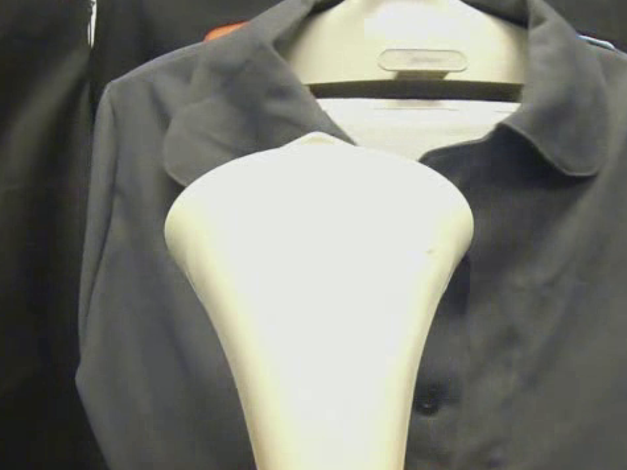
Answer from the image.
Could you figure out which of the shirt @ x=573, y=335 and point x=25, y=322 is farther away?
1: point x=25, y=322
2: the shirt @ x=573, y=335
1

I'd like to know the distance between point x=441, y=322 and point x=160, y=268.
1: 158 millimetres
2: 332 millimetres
1

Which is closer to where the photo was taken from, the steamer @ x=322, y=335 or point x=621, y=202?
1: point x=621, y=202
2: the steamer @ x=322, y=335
2

